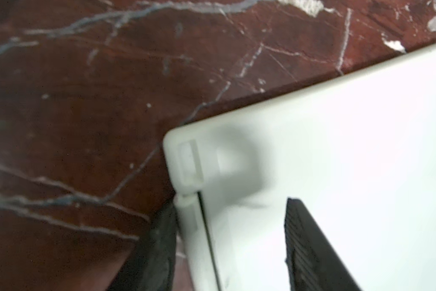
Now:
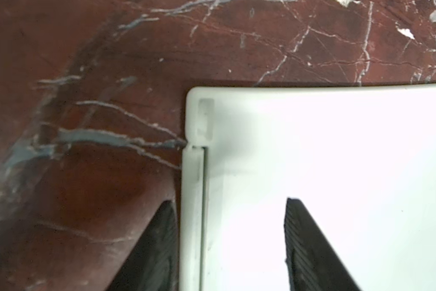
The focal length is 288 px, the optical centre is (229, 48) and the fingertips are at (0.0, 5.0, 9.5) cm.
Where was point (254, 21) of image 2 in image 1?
[183, 40]
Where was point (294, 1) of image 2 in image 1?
[240, 12]
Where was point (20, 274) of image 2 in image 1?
out of view
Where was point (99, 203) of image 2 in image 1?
out of view
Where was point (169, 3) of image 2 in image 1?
[53, 21]
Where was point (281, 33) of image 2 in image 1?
[222, 53]
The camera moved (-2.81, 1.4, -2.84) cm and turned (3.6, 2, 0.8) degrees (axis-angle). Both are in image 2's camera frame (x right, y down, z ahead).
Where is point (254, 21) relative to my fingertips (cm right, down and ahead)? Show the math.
In image 1: (183, 40)
Lens distortion: small
Corrected for the turn = (183, 40) rotated by (-3.6, -2, -0.8) degrees = (173, 59)
Shift in x = 173 - 254 = -81 px
Pixels from centre = 173 - 229 = -56 px
Depth = (focal length · move right - pixels from centre · move ahead) / shift = (288 · (-2.81) - (-56) · (-2.84)) / (-81) = (-809.28 - 159.04) / (-81) = -968.32 / (-81) = 12.0 cm
Right of the camera = (x - centre x) · depth / focal length = (254 - 229) · 12.0 / 288 = 1.0 cm
Down from the camera = (y - centre y) · depth / focal length = (21 - 48) · 12.0 / 288 = -1.1 cm
Offset = (right, down, depth) - fingertips = (1.0, -1.1, 12.0) - (0.0, 5.0, 9.5) = (1.0, -6.1, 2.5) cm
Would closing now pinch that exact spot? no
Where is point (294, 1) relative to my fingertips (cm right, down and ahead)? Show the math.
In image 1: (240, 12)
Lens distortion: small
Corrected for the turn = (240, 12) rotated by (-3.6, -2, -0.8) degrees = (230, 30)
Shift in x = 230 - 294 = -64 px
Pixels from centre = 230 - 229 = 1 px
Depth = (focal length · move right - pixels from centre · move ahead) / shift = (288 · (-2.81) - 1 · (-2.84)) / (-64) = (-809.28 - (-2.84)) / (-64) = -806.44 / (-64) = 12.6 cm
Right of the camera ≈ 2.8 cm
Down from the camera ≈ -1.9 cm
Offset = (right, down, depth) - fingertips = (2.8, -1.9, 12.6) - (0.0, 5.0, 9.5) = (2.8, -6.9, 3.1) cm
Would closing now pinch that exact spot? no
